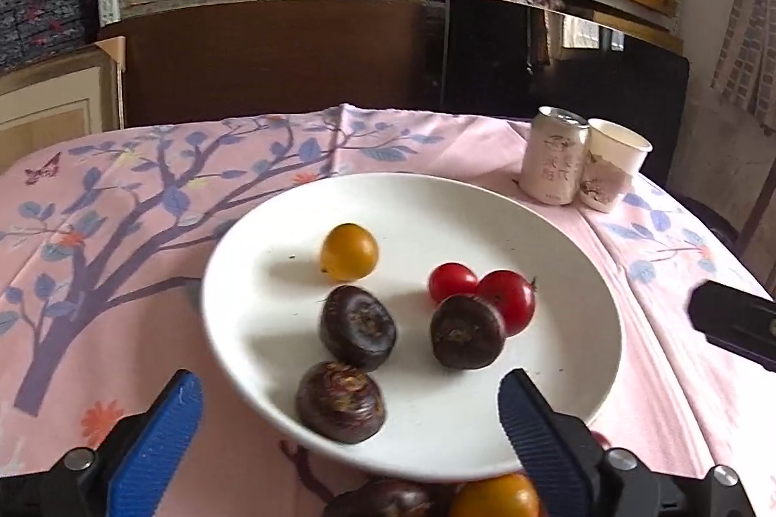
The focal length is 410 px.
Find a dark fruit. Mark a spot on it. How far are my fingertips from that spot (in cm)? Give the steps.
Where the fingertips would meet: pixel (348, 373), depth ~ 13.1 cm
Dark fruit: pixel (356, 328), depth ~ 20.1 cm
Forward = object depth - fingertip depth = 20.1 - 13.1 = 7.0 cm
Right of the fingertips ~ 0.4 cm
Down from the fingertips ~ -0.4 cm
Total distance = sqrt(forward**2 + right**2 + down**2) = sqrt(7.0**2 + 0.4**2 + (-0.4)**2) = 7.0 cm
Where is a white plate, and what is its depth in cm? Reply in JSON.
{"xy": [263, 282], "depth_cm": 26.2}
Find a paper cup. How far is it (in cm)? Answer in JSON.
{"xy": [617, 153], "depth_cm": 32.9}
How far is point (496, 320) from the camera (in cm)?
18.7
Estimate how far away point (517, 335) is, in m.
0.24
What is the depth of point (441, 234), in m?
0.32
